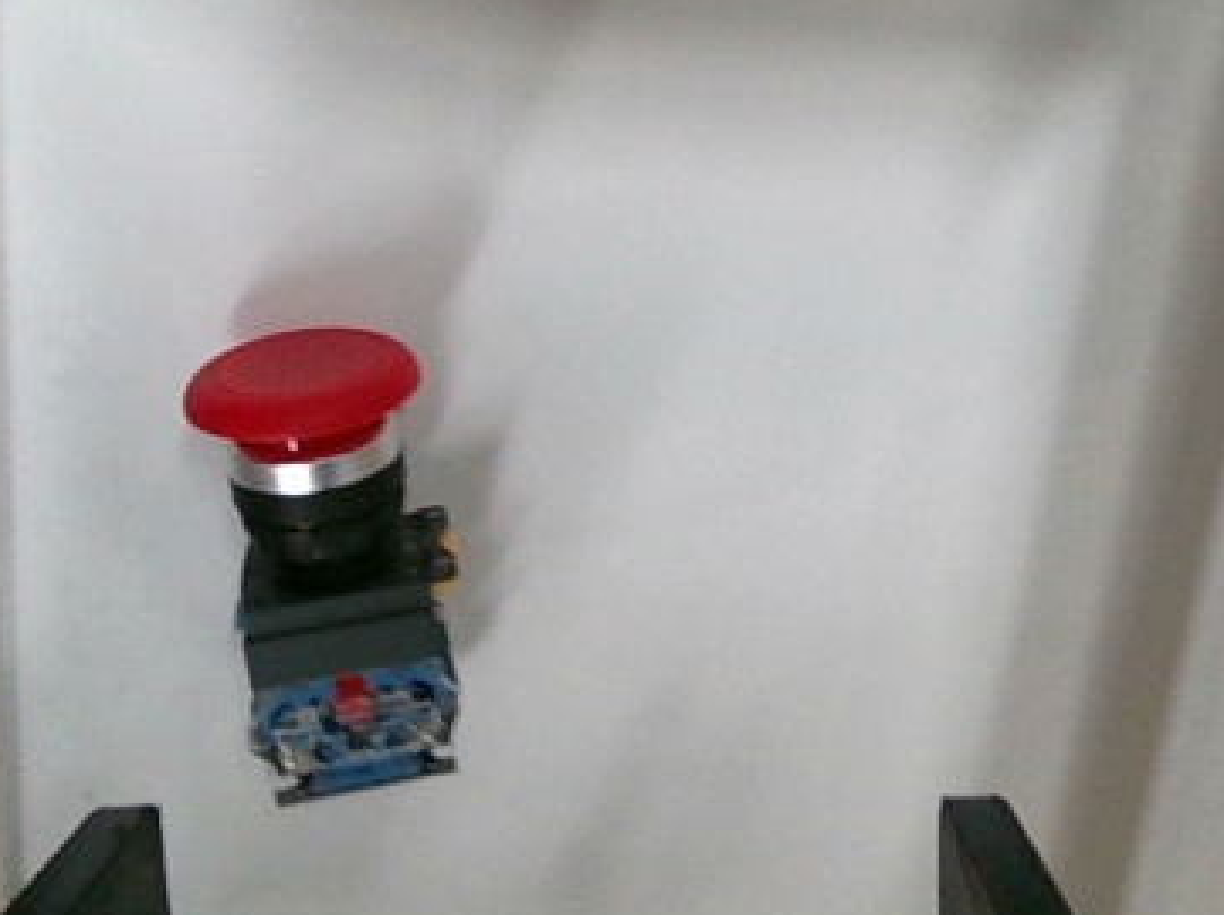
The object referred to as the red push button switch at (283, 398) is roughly 3.6 cm long.
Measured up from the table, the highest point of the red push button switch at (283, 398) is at 18.5 cm.
